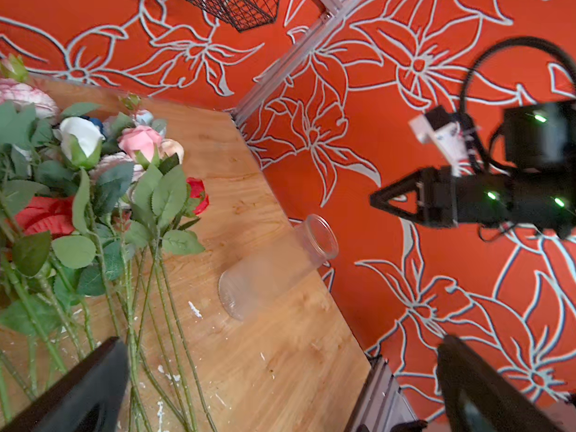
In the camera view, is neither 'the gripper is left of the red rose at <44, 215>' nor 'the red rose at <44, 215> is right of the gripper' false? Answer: no
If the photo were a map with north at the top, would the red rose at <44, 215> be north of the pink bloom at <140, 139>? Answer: no
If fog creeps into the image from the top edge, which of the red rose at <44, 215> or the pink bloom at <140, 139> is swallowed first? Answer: the pink bloom
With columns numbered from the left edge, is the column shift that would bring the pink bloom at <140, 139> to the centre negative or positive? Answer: positive
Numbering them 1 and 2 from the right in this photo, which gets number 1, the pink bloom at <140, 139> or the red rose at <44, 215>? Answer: the pink bloom
